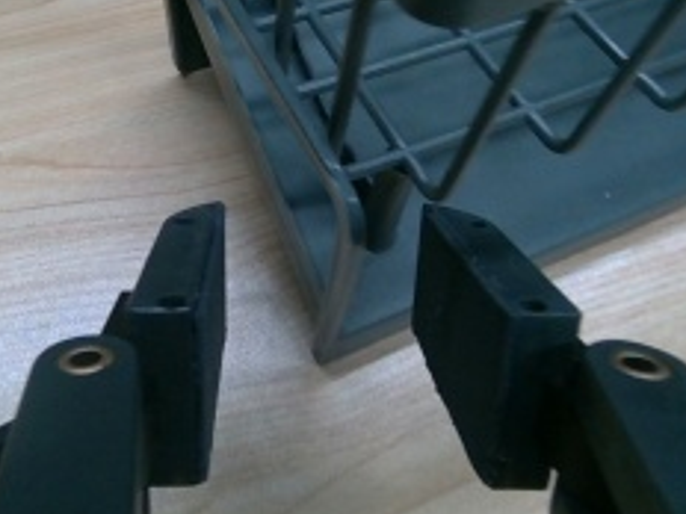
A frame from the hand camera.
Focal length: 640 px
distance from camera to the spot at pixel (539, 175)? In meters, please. The spot at pixel (539, 175) sits about 0.164 meters away.
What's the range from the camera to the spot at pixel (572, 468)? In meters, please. The camera is 0.075 meters from the spot at pixel (572, 468).
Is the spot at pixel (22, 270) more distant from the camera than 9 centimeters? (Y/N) Y
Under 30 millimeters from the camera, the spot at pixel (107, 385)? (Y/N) N
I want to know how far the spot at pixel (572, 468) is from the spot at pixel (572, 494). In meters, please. About 0.003 meters, straight-line.
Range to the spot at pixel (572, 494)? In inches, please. Estimated at 2.9 inches.
